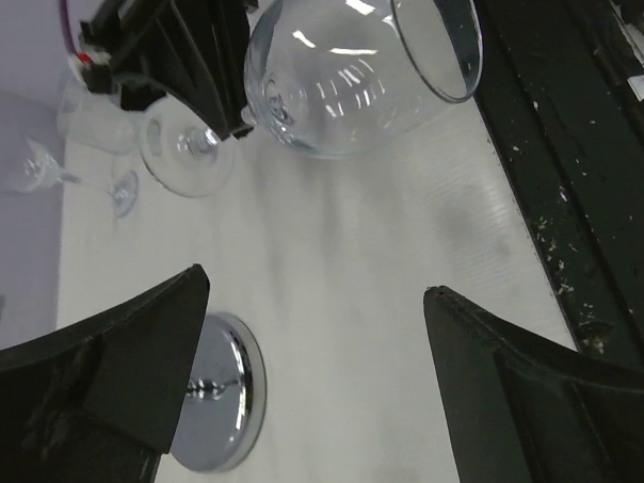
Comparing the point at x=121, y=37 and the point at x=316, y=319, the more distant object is the point at x=316, y=319.
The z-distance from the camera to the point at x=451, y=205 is 29 centimeters.
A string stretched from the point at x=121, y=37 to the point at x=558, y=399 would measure 31 centimeters.
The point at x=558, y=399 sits 6 centimeters from the camera.
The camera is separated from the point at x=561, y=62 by 26 centimeters.
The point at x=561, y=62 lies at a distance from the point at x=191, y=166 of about 25 centimeters.
